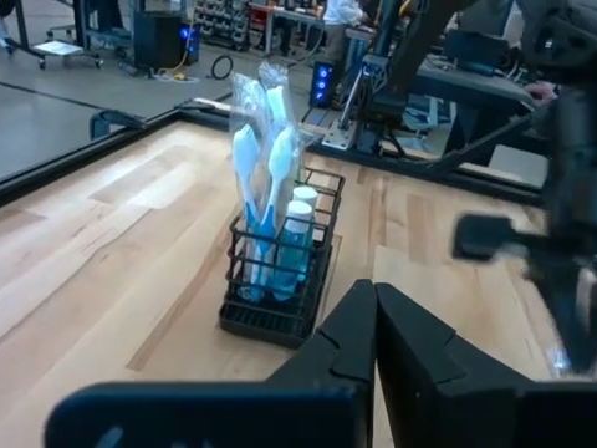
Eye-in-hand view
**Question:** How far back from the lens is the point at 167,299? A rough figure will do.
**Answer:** It's 14 inches away.

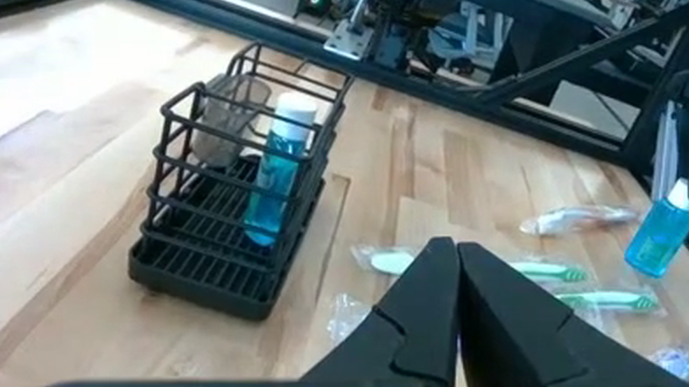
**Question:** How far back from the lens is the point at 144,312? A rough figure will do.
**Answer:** It's 13 inches away.

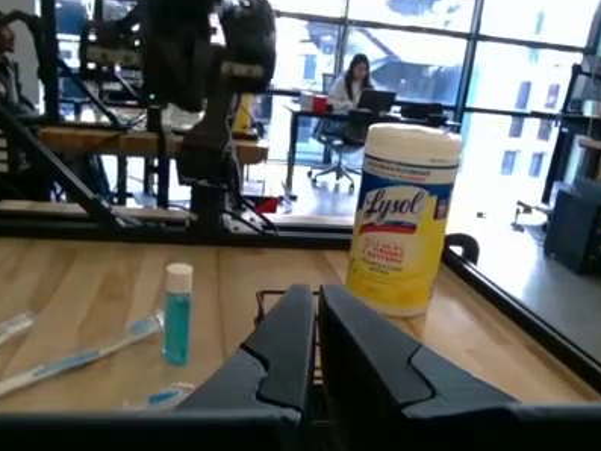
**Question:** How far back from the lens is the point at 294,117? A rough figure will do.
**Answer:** It's 149 inches away.

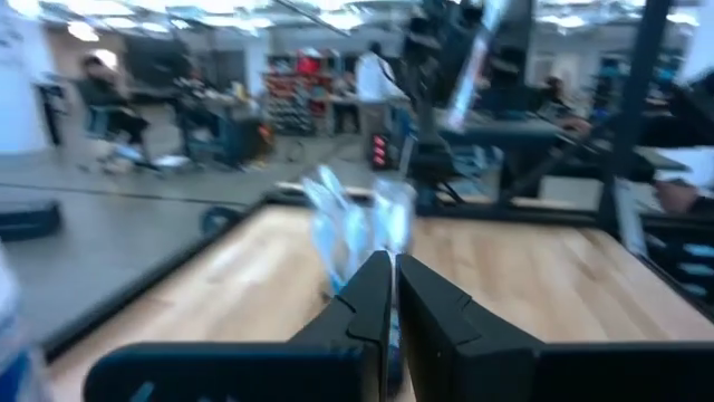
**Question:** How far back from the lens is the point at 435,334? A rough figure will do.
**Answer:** It's 3 inches away.

